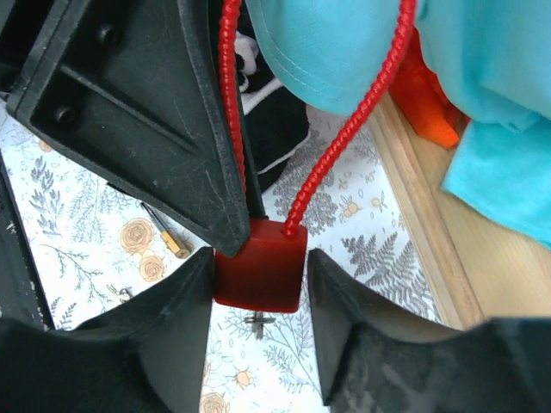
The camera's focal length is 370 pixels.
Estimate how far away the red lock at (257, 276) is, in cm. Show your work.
True size ≈ 3.3 cm
Endpoints: (253, 309), (265, 219)
Size in the image = √((265 − 253)² + (309 − 219)²) = 91 px
Distance from the camera = focal length × true size / size in the image = 370 × 3.3 / 91 = 13.4 cm
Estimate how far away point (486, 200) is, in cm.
33.5
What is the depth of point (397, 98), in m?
0.389
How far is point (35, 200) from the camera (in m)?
0.427
